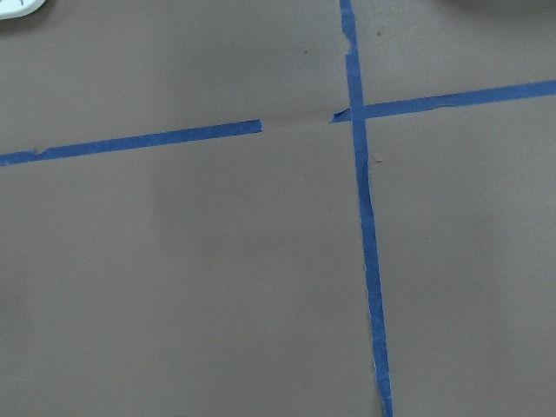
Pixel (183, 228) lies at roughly 31.1 centimeters from the camera.
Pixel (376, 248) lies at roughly 28.6 centimeters from the camera.
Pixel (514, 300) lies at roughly 26.9 centimeters from the camera.
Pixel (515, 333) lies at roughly 26.8 centimeters from the camera.
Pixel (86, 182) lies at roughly 32.7 centimeters from the camera.
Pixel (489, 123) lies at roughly 28.0 centimeters from the camera.
